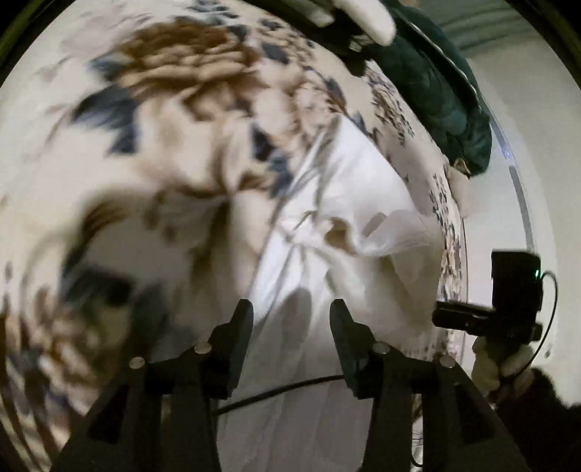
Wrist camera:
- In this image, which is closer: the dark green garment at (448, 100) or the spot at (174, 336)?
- the spot at (174, 336)
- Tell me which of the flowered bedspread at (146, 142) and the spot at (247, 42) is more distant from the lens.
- the spot at (247, 42)
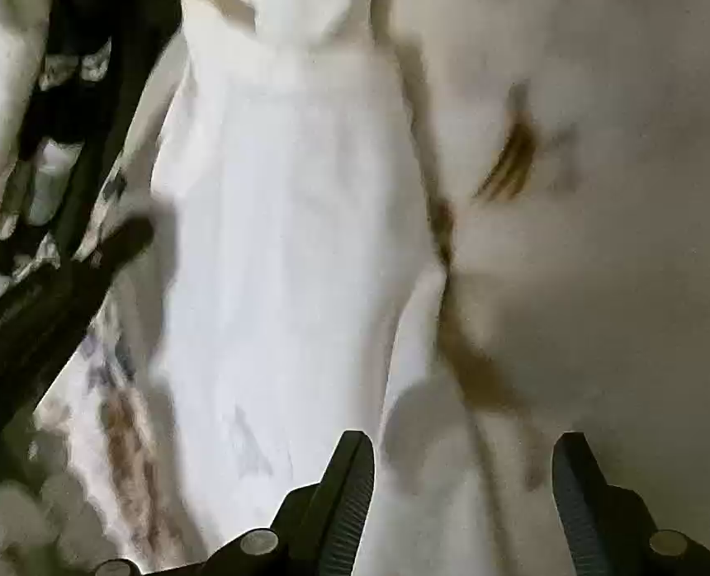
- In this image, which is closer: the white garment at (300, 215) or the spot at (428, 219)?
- the spot at (428, 219)
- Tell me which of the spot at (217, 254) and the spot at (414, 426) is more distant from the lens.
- the spot at (217, 254)
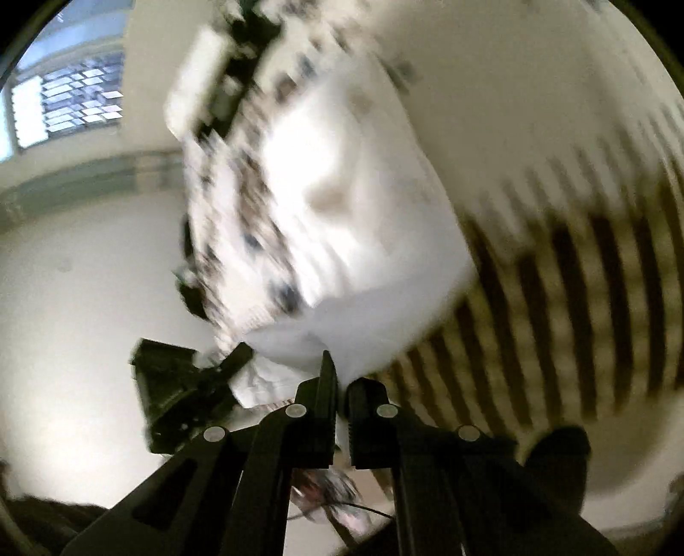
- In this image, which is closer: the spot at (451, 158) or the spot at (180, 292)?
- the spot at (451, 158)
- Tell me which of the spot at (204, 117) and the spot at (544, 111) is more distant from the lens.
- the spot at (204, 117)
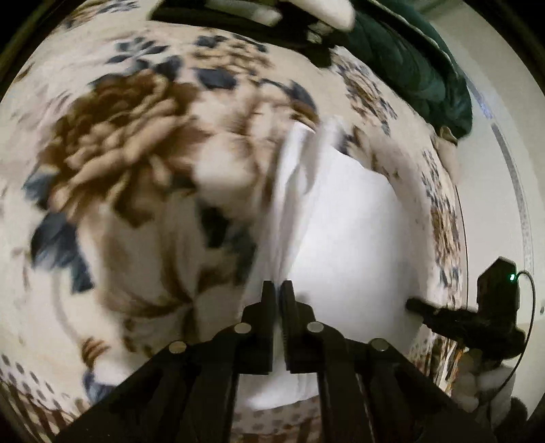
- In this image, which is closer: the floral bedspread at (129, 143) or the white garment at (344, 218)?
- the floral bedspread
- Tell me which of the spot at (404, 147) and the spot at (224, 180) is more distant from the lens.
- the spot at (404, 147)
